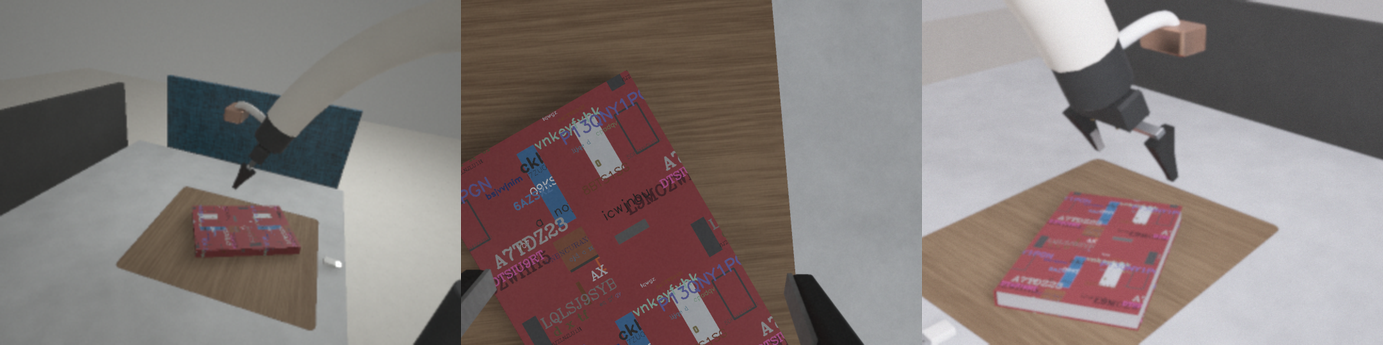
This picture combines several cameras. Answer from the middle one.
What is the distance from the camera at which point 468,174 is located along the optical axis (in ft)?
0.660

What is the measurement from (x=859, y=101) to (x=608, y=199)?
18.1 cm

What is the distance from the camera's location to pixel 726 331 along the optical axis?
20.4cm

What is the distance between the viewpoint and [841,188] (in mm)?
225

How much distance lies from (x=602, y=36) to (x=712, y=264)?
16.8 centimetres

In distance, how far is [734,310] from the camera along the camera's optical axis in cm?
20.4

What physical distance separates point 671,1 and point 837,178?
166 millimetres

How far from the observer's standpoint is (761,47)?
225 millimetres

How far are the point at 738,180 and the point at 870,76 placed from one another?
0.383ft

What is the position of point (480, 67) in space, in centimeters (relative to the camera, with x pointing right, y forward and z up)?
(-14.2, 22.0, 7.1)

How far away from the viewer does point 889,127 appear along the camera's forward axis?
0.227 meters

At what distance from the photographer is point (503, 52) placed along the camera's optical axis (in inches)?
8.69

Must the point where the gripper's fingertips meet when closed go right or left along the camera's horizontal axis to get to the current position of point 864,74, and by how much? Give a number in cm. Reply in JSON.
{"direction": "right", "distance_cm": 13.7}

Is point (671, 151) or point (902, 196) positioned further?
point (902, 196)

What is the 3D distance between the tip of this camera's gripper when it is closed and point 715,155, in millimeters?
130

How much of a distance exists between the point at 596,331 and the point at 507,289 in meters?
0.060

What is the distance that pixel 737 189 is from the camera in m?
0.224

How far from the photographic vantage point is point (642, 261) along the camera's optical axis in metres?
0.203

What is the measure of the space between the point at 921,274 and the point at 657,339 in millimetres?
184

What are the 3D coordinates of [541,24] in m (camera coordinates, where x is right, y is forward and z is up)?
(-0.101, 0.221, 0.101)

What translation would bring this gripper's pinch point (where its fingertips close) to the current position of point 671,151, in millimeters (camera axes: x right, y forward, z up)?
(5, 97, 49)

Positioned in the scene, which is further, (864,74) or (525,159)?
(864,74)

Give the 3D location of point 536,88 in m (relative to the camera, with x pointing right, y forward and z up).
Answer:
(-0.105, 0.221, 0.057)

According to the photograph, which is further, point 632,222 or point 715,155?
point 715,155
